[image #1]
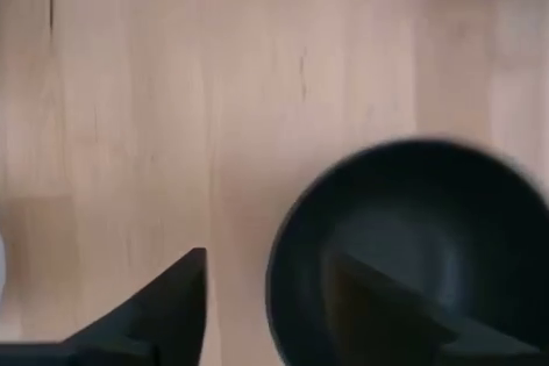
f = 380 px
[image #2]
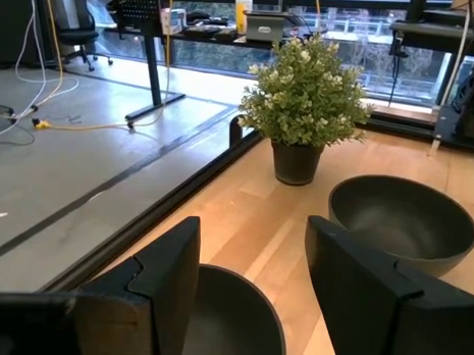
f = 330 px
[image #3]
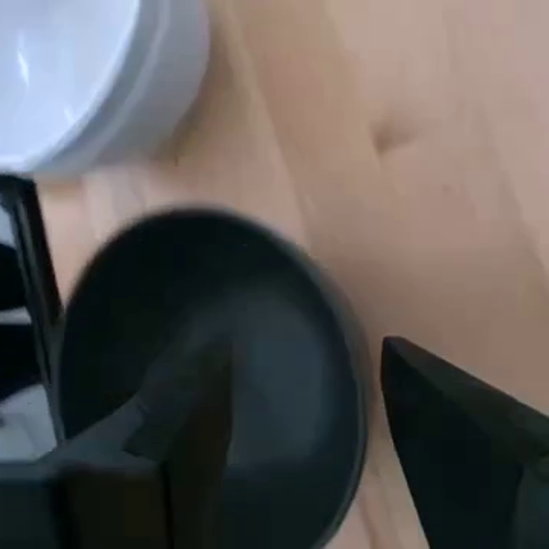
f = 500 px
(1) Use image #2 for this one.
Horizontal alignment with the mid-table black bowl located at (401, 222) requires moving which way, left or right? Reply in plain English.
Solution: The mid-table black bowl located at (401, 222)? right.
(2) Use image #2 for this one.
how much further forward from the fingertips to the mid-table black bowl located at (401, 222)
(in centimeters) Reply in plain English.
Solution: Estimated 29 cm.
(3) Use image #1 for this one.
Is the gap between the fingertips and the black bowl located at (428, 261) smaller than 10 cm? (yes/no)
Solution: No
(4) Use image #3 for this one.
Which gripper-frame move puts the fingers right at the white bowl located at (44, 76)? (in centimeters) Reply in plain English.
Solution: Estimate: 13 cm left, 6 cm up and 19 cm forward.
